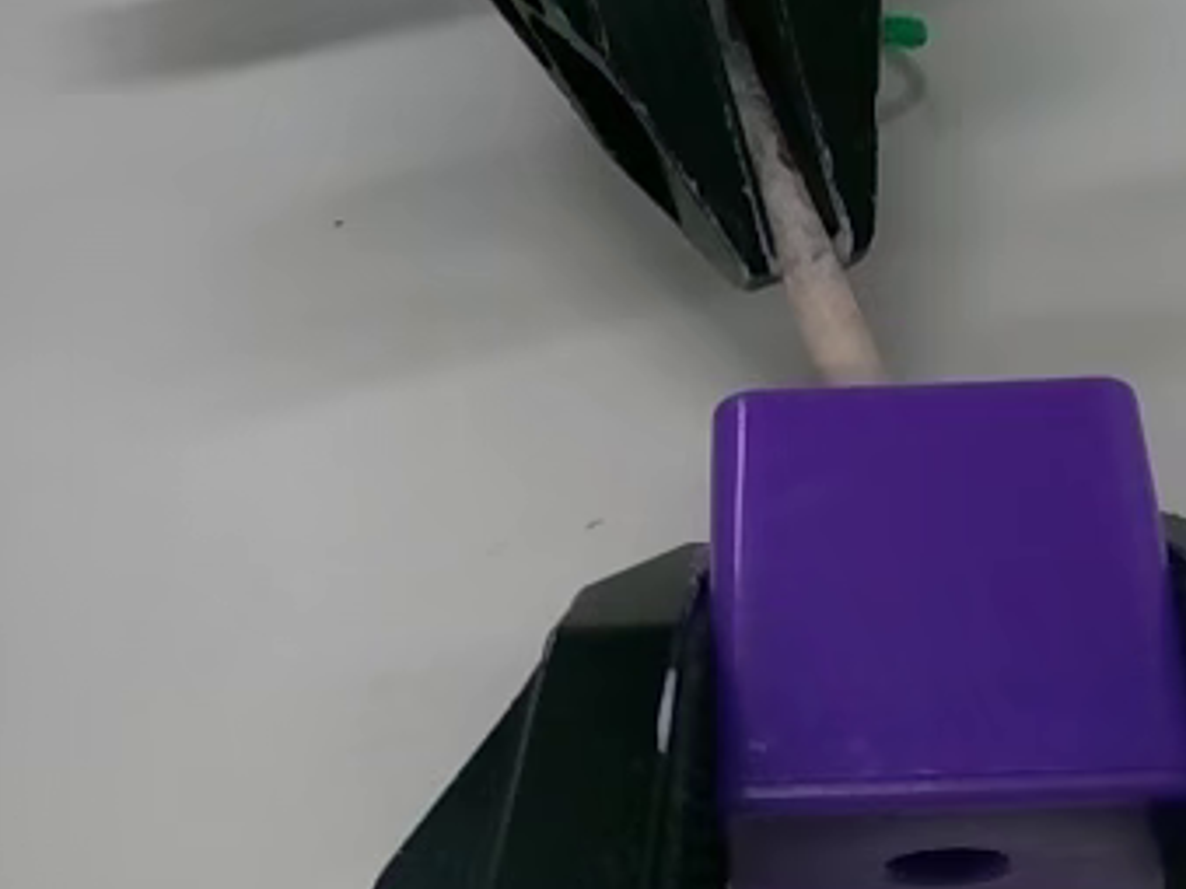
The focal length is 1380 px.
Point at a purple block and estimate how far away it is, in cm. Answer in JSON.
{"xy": [953, 694], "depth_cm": 7.9}
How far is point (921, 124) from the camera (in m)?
0.14
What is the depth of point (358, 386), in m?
0.13
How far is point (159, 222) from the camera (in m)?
0.14
